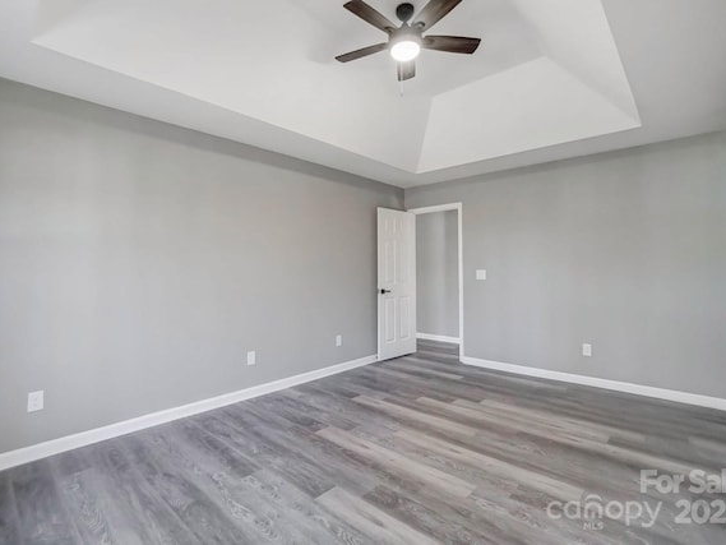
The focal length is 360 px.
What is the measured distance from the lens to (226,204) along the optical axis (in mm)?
3457

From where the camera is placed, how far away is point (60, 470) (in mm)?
2302

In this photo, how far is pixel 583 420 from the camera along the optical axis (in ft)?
9.79

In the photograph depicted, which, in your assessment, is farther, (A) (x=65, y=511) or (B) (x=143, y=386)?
(B) (x=143, y=386)

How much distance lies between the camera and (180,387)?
3.14 m

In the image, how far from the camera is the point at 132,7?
208 cm

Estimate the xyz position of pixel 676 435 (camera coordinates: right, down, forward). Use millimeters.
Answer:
(2333, 1214, 2705)

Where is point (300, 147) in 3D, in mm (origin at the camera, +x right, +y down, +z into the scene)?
(-625, -1249, 3638)

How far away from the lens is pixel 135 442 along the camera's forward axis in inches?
105

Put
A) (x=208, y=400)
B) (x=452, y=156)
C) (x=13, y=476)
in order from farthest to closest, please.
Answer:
(x=452, y=156), (x=208, y=400), (x=13, y=476)

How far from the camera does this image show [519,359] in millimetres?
4349

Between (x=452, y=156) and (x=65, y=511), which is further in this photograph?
(x=452, y=156)

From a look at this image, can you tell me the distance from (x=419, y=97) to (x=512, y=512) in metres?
3.52

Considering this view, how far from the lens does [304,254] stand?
13.5 ft

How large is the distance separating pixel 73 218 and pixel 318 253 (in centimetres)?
228

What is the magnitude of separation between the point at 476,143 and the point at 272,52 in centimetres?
228

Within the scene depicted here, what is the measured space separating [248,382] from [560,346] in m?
3.38

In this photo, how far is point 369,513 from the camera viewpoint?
1859mm

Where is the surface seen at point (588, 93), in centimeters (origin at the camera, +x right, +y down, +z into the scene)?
(191, -151, 308)

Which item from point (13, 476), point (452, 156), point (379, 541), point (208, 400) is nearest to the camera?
point (379, 541)

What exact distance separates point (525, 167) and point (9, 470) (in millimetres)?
5255

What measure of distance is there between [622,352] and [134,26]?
481 cm

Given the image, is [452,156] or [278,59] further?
[452,156]
